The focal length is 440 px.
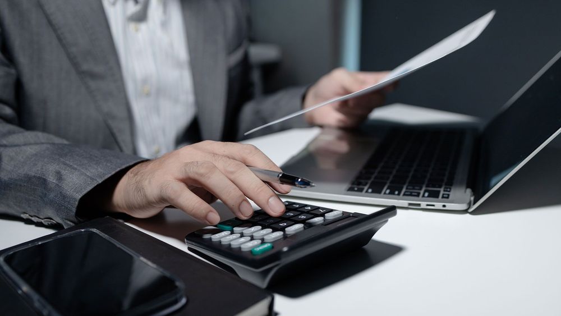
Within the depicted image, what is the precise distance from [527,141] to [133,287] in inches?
16.7

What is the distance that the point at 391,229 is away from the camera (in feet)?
1.45

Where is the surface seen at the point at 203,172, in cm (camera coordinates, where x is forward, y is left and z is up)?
(41, 7, -1)

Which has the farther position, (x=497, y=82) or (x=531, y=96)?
(x=497, y=82)

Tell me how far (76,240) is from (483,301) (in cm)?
31

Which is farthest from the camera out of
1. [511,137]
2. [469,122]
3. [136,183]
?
[469,122]

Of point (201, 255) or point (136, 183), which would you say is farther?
point (136, 183)

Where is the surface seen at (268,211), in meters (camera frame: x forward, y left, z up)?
(0.40, 0.01, -0.05)

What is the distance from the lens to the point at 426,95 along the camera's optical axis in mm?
1400

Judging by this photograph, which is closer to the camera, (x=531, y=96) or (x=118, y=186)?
(x=118, y=186)

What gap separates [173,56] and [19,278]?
737 millimetres

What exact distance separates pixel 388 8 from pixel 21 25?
1.07 meters

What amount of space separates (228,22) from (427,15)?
582 mm

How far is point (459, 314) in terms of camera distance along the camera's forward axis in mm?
301

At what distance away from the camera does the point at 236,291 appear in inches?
11.3

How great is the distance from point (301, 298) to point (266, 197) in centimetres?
11

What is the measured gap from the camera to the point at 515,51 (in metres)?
1.12

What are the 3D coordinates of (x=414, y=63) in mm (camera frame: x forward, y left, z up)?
(566, -172, 122)

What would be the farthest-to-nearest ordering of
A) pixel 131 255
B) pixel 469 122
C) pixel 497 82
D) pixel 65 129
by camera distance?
pixel 497 82 → pixel 469 122 → pixel 65 129 → pixel 131 255

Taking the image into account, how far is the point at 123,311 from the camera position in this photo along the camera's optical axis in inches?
10.0

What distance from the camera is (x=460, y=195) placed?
0.49 metres

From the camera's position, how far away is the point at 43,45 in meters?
0.76

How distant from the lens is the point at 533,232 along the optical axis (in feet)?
1.42
